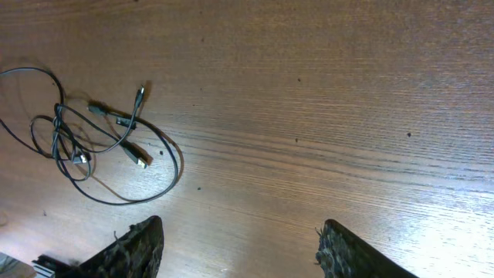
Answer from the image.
<question>Determine whether the plug at 131,149 is within 10cm of the end-effector fingertips. Reply YES or NO.</question>
<answer>NO</answer>
